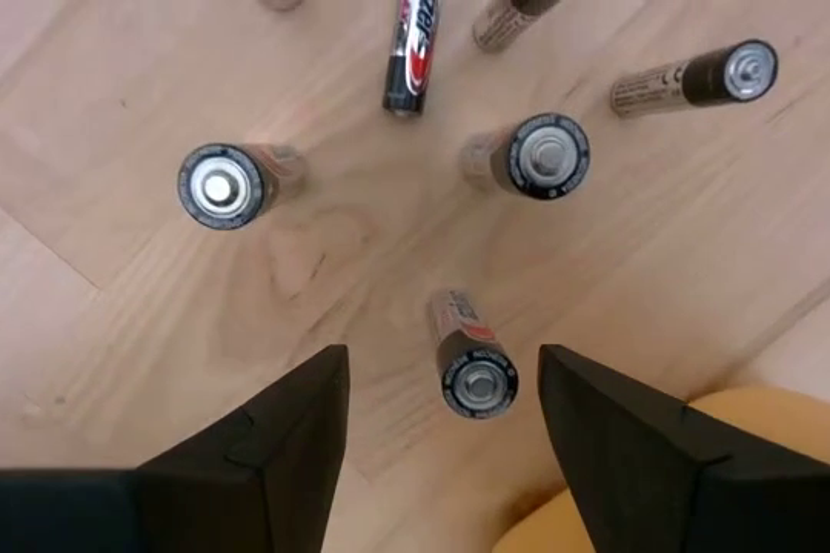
<question>If you start at the dark battery at (477, 370) and move toward the black-and-copper battery at (723, 77) in the picture, do you go down or up?
Options: down | up</question>
<answer>up</answer>
<question>Would a person carrying the dark battery at (477, 370) over to the black-and-copper battery at (723, 77) have to move it toward the right or the left side of the photo?
Options: left | right</question>
<answer>right</answer>
